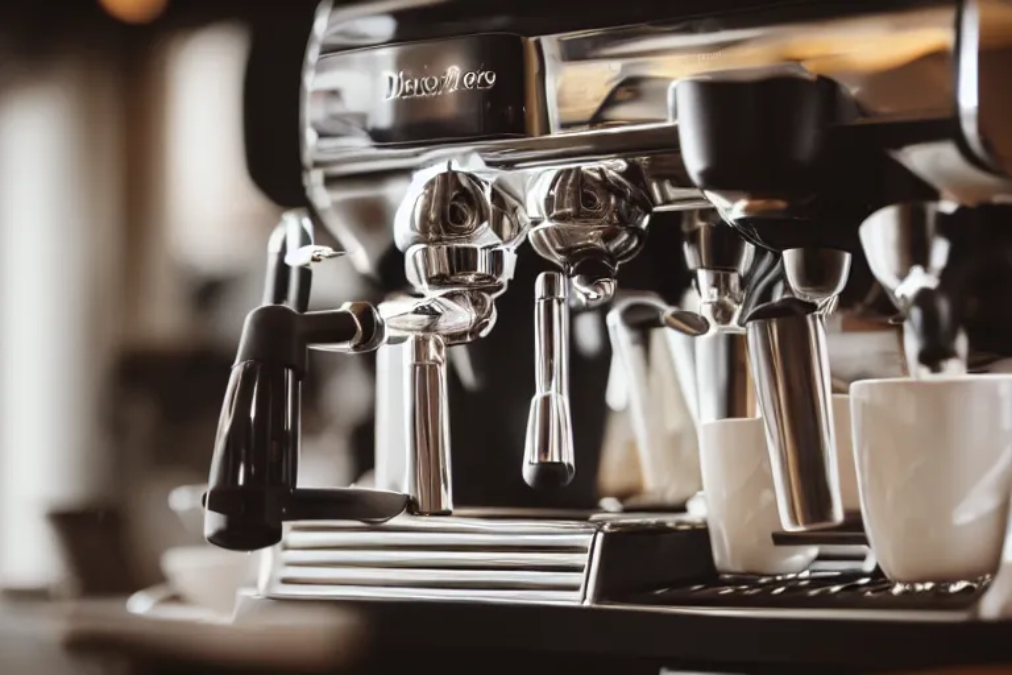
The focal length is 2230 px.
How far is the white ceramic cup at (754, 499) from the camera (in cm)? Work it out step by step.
Opposite edges: (742, 418), (769, 575)
True size: about 8.0 cm
Size in the image = sqrt((769 - 742)^2 + (575 - 418)^2) = 159 px
Distance = focal length * true size / size in the image = 2230 * 8.0 / 159 = 112.2 cm
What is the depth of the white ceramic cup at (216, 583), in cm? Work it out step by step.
Opposite edges: (160, 562), (258, 576)
True size: about 5.7 cm
Size in the image = sqrt((258 - 160)^2 + (576 - 562)^2) = 99 px
Distance = focal length * true size / size in the image = 2230 * 5.7 / 99 = 128.4 cm
